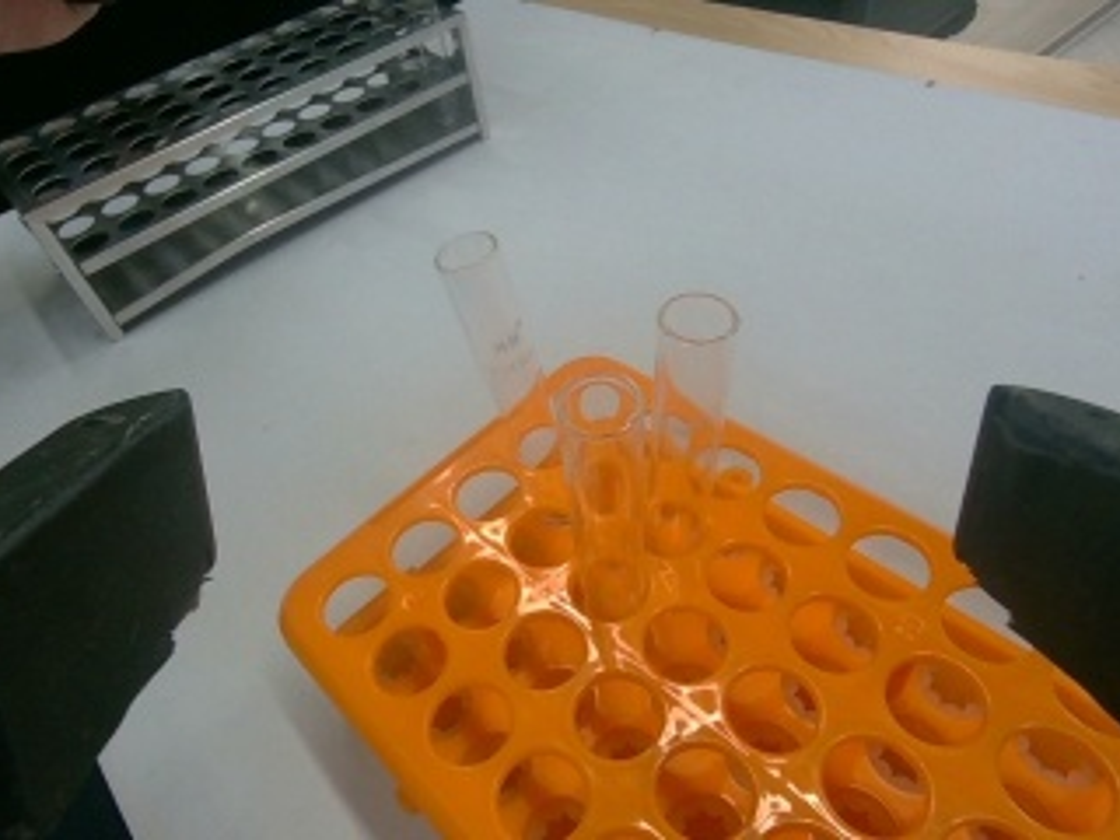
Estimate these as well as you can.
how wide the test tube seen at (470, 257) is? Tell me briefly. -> It measures about 13 mm.
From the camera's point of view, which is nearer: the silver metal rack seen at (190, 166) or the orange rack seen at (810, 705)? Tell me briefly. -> I'd say the orange rack.
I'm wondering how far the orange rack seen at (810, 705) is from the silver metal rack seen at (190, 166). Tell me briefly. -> About 380 mm apart.
